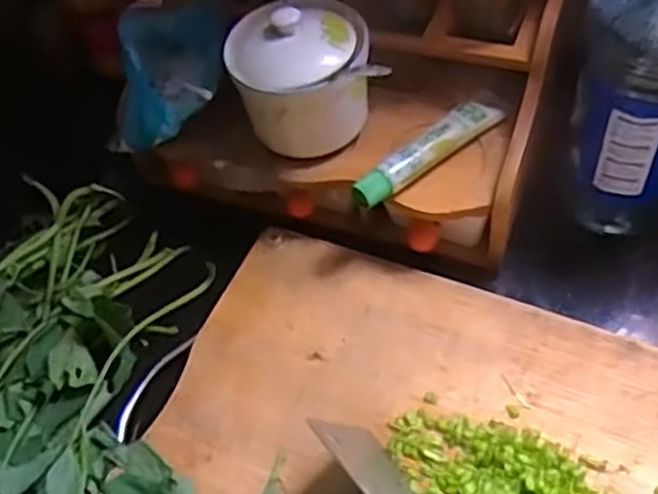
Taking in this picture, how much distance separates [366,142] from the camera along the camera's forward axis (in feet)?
1.866

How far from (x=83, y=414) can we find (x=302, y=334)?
16.2 centimetres

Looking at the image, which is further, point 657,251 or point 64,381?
point 657,251

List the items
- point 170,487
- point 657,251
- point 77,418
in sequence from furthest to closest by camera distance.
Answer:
point 657,251 > point 77,418 > point 170,487

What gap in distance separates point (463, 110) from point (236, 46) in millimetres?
171

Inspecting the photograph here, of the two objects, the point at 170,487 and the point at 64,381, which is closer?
the point at 170,487

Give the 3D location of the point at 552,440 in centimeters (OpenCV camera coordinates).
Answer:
(14.1, 12.2, 47.1)

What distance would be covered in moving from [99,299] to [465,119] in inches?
11.87

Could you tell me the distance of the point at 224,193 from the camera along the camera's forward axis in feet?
2.000

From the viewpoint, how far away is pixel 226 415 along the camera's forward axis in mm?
511

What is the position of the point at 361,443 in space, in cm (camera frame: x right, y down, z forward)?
(2.1, 12.6, 48.2)

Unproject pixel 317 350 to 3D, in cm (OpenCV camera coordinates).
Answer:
(-0.8, 7.3, 53.0)

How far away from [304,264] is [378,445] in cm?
15.7

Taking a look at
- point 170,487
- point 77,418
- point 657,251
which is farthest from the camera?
point 657,251

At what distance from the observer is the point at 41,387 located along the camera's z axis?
520 mm

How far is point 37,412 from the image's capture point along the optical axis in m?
0.520

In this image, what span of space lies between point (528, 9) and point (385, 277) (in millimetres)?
224

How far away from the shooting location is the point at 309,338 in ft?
1.761

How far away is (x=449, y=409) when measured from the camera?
0.493 metres

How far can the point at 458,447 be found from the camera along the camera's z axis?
18.69 inches

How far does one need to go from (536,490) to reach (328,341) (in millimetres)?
172

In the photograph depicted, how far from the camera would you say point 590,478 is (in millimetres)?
456

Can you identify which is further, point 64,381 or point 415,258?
point 415,258
